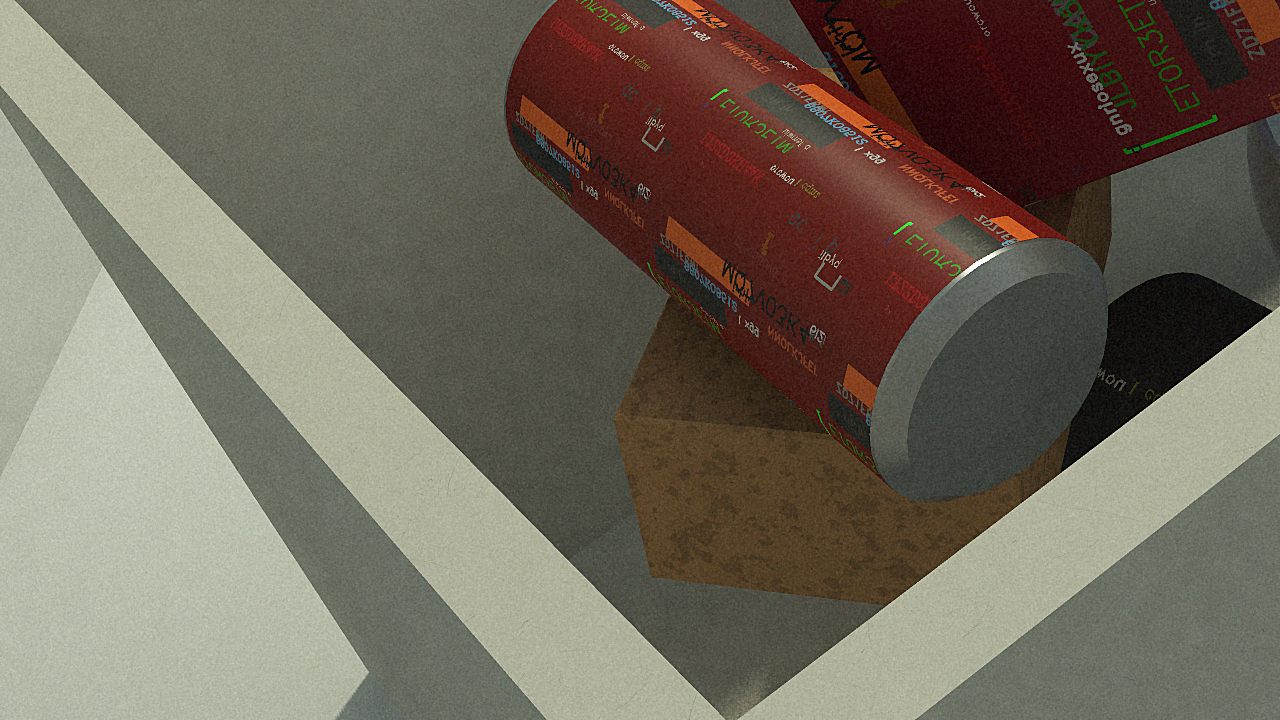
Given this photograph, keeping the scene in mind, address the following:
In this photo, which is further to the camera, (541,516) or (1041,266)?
(541,516)

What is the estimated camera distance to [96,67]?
1.379 ft

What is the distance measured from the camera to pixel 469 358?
502 millimetres

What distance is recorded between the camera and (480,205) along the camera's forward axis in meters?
0.48

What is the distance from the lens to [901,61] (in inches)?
15.48

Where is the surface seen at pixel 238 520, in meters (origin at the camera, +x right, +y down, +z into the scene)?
(-0.126, 0.050, 0.616)

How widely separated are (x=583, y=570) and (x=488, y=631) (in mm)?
324

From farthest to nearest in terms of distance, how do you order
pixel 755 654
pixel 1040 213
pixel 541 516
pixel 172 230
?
pixel 541 516 > pixel 755 654 > pixel 1040 213 > pixel 172 230

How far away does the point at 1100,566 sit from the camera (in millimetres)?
197

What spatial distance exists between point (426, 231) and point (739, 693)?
13.9cm

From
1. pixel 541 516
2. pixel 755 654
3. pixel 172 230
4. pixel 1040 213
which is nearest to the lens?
pixel 172 230

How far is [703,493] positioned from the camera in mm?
397

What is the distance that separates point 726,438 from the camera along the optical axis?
0.38 metres

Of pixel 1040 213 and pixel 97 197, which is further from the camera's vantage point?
pixel 1040 213

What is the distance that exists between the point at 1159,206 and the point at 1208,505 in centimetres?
39.1

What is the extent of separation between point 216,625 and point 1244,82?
0.35 m

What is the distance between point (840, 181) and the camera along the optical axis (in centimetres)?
34.6

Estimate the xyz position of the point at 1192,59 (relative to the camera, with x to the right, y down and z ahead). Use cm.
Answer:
(10.3, -5.6, 36.7)

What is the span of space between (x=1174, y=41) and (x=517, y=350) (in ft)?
0.66

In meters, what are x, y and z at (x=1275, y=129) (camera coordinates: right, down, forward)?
(0.156, -0.057, 0.483)

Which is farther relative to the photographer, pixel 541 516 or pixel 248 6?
pixel 541 516

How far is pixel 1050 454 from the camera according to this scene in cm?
40.6

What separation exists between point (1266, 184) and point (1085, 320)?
0.13m
